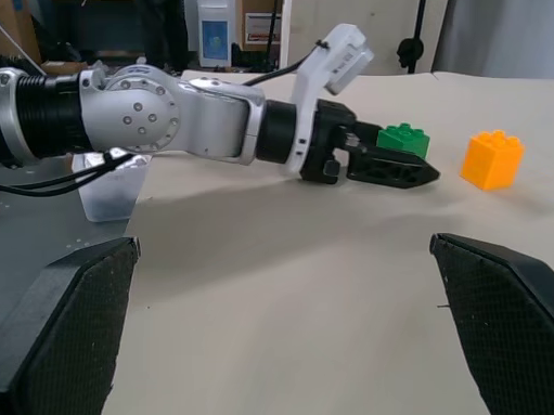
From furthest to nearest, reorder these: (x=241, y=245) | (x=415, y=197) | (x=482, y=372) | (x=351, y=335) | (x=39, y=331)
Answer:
(x=415, y=197) → (x=241, y=245) → (x=351, y=335) → (x=482, y=372) → (x=39, y=331)

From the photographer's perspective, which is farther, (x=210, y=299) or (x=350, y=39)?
(x=350, y=39)

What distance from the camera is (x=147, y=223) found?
0.30 m

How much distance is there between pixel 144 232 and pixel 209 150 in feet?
0.26

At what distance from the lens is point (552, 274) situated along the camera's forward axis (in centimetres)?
7.4

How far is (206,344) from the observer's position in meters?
0.22

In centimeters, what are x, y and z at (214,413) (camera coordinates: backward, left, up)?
(-18.3, 2.7, -8.9)

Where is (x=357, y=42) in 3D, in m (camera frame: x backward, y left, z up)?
(-0.305, -0.056, 0.116)

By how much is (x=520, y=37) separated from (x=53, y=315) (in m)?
1.27

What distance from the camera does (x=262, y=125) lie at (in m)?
0.33

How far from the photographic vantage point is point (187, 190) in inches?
13.75

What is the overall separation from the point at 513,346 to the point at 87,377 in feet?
0.24

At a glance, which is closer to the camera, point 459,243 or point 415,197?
point 459,243

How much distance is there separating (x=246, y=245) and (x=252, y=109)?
10.4cm

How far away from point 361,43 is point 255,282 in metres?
0.18

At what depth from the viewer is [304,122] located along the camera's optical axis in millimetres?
326

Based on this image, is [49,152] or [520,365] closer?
[520,365]

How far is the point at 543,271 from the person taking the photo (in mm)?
74

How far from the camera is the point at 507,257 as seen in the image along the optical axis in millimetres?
79

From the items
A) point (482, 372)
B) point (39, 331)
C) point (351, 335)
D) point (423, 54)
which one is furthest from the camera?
point (423, 54)

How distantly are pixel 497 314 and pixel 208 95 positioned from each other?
0.885 feet

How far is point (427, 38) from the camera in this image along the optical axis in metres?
1.17

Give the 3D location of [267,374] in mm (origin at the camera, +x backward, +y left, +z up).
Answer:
(-202, 5, -79)
